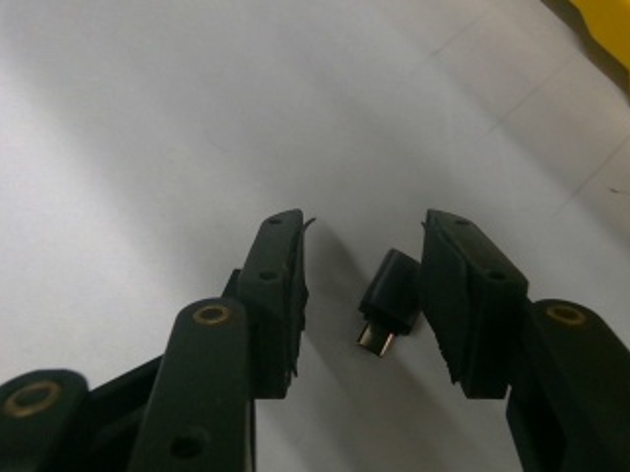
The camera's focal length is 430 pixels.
* **depth of the spot at x=191, y=238:** 0.119 m.
* **the spot at x=89, y=138 camera depth:** 0.125 m.
* **pixel of the small black adapter plug:** x=388, y=303
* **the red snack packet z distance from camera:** Not found.
